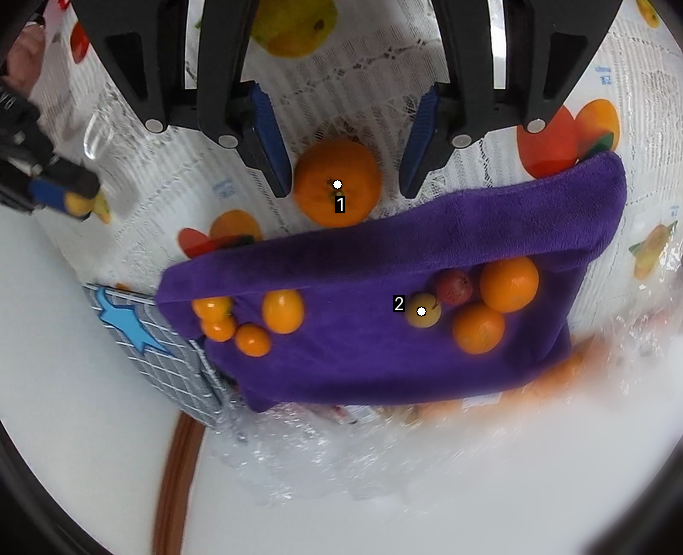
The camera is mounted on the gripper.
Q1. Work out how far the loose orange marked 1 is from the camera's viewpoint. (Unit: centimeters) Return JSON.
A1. {"estimate_cm": 10.3}

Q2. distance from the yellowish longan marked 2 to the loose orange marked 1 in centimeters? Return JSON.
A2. {"estimate_cm": 10.9}

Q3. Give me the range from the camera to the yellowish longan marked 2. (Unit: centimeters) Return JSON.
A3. {"estimate_cm": 17.1}

